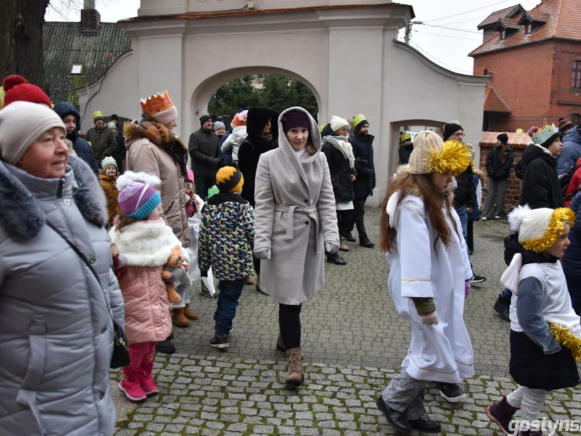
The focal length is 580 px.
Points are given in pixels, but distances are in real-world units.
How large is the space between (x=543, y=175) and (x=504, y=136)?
7245 mm

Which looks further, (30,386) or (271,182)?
(271,182)

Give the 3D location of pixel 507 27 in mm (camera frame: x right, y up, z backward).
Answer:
(17456, 15268, -46621)

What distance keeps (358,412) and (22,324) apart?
2.38 m

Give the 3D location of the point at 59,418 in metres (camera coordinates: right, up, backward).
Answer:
(-0.88, -0.76, -2.21)

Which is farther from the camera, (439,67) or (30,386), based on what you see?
(439,67)

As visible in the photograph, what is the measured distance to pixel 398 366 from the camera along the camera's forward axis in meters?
4.61

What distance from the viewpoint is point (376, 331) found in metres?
5.39

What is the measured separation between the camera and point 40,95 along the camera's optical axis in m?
2.92

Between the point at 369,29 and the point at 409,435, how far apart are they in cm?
1098

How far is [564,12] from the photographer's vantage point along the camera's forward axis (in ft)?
144

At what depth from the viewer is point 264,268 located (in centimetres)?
437

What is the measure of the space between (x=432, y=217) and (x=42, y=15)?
28.5 feet

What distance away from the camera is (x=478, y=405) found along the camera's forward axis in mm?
3971

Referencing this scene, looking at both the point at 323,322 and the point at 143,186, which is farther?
the point at 323,322

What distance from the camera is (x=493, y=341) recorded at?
207 inches

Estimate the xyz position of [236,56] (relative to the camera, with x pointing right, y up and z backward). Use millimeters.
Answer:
(-1305, 3918, -14064)

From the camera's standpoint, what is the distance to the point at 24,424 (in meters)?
2.17

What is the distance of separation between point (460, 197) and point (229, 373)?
3843 mm

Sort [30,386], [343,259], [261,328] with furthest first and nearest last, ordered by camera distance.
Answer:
[343,259]
[261,328]
[30,386]

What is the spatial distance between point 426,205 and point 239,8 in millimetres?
11716

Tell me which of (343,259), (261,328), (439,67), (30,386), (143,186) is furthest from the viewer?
(439,67)

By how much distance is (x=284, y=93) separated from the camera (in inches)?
950
